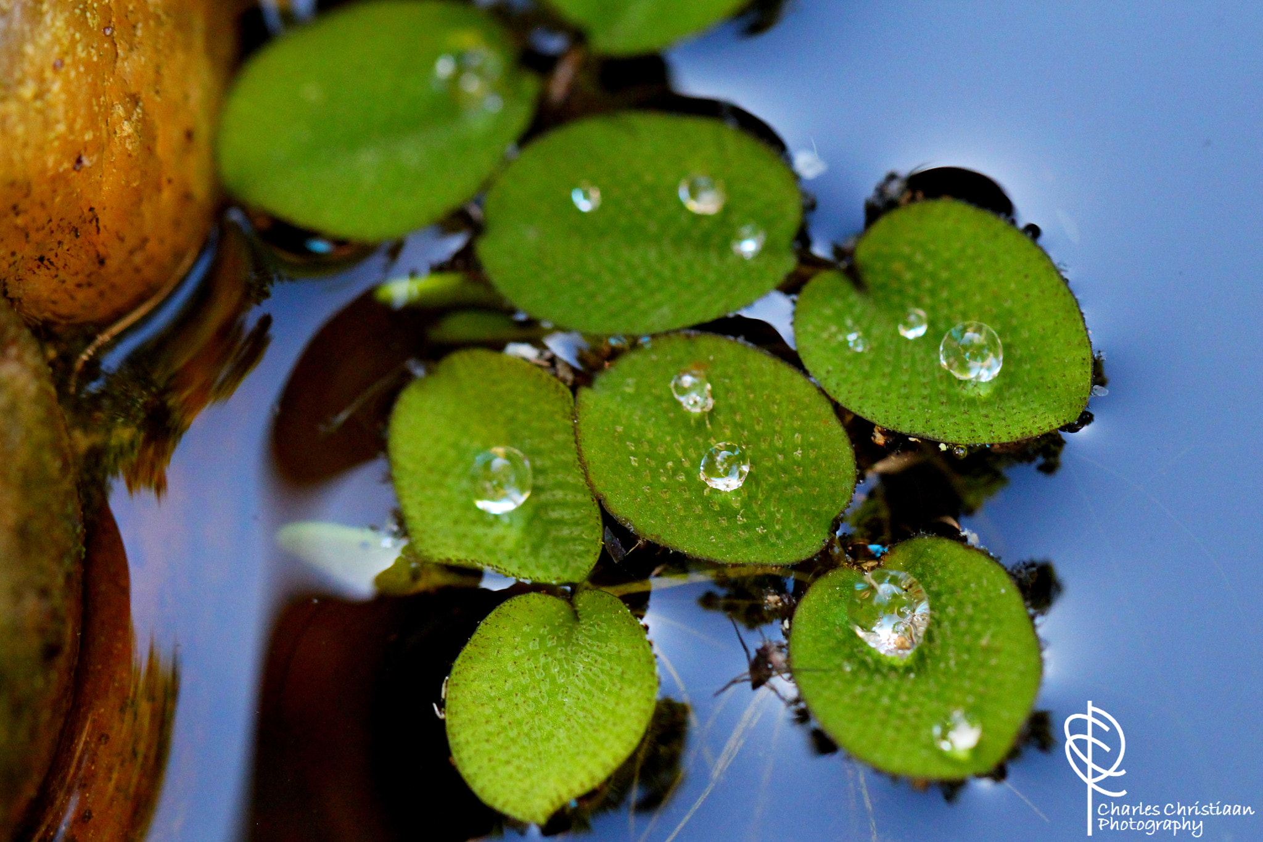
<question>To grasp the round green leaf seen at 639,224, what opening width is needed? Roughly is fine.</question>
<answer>1 centimetre</answer>
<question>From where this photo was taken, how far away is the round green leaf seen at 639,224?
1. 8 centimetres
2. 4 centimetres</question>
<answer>2. 4 centimetres</answer>
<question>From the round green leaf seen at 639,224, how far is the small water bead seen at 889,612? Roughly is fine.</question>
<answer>2 centimetres</answer>
